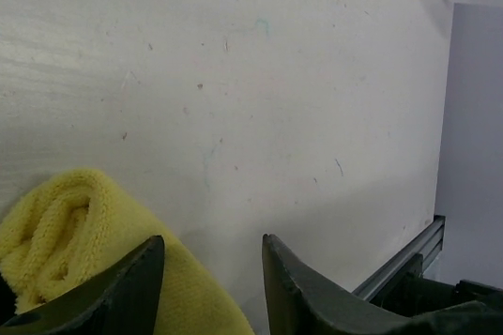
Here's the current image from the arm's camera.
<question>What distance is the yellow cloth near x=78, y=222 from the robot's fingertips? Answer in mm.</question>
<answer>52</answer>
